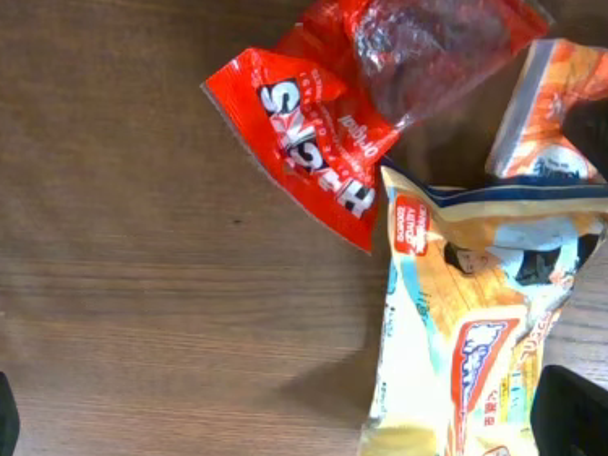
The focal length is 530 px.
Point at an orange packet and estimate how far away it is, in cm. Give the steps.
Position in the image: (574, 73)
Endpoints: (540, 176), (589, 47)
Apparent size = √((589 - 540)² + (176 - 47)²) = 138 px
Physical size ≈ 6.5 cm
Distance = focal length · physical size / apparent size = 530 · 6.5 / 138 = 25.0 cm
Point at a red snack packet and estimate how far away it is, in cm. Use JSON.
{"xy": [419, 23], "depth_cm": 24.2}
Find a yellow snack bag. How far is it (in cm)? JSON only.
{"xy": [495, 244], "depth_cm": 24.7}
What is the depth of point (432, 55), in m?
0.246
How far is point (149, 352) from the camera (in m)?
0.309
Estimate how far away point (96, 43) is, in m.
0.275
